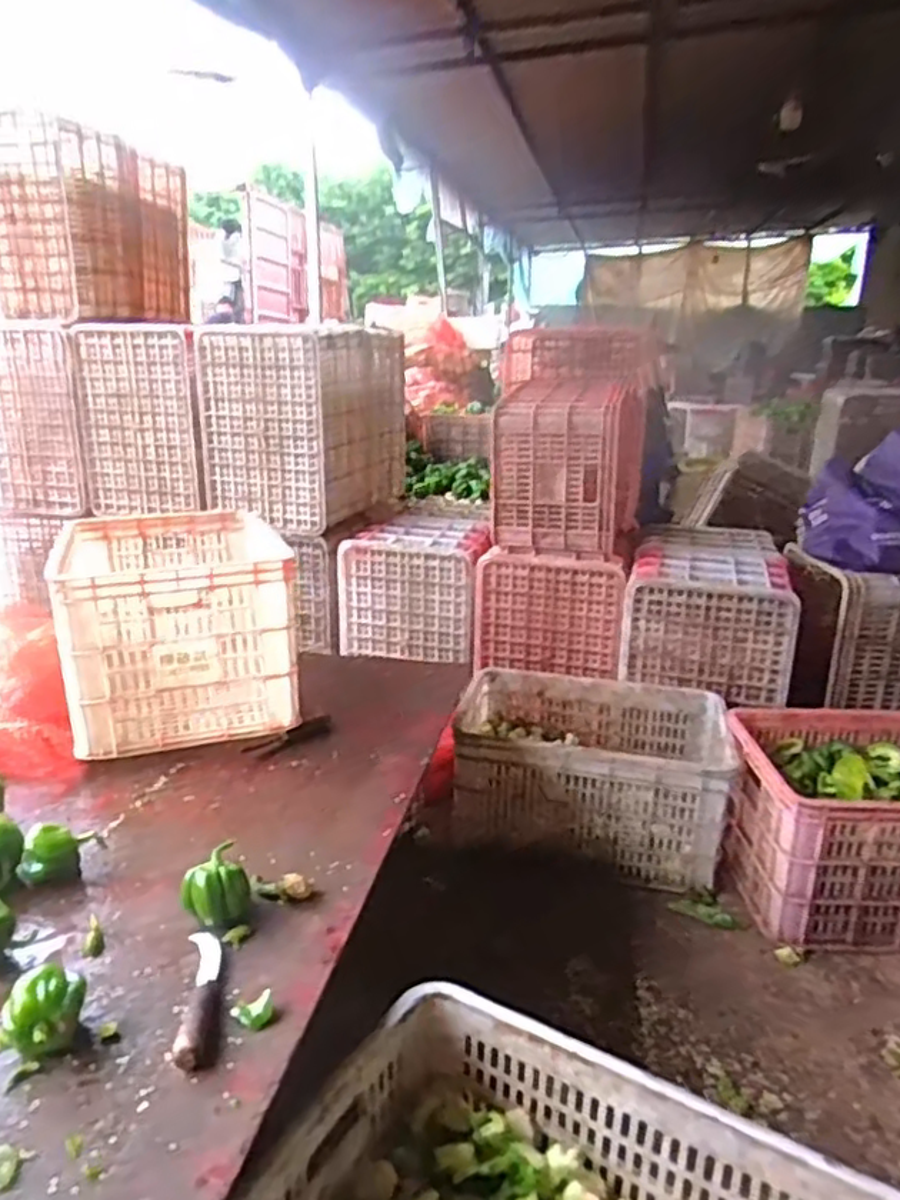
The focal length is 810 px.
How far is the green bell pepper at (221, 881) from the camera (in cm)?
89.9
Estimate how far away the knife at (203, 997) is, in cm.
79.8
